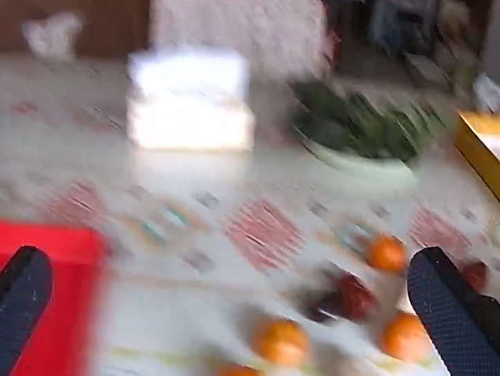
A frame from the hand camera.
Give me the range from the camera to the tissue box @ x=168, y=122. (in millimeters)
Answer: Somewhere near 488 mm.
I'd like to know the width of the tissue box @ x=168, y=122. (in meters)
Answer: Roughly 0.063 m.
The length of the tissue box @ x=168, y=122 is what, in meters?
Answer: I'd guess 0.149 m.
